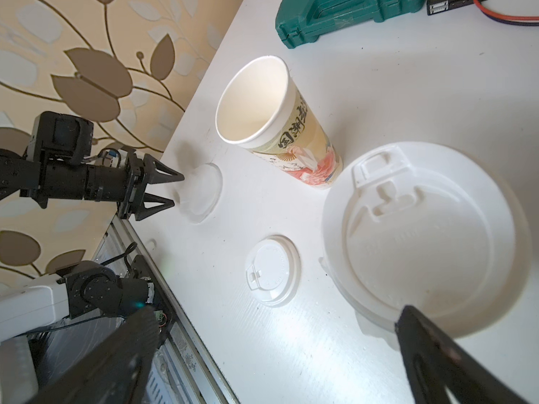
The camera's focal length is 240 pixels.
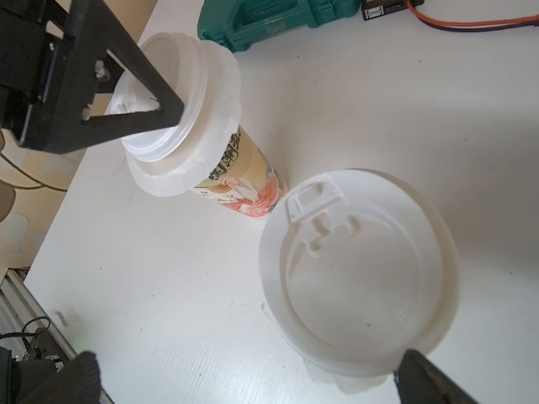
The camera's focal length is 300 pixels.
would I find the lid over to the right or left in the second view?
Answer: right
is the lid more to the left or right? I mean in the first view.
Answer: right
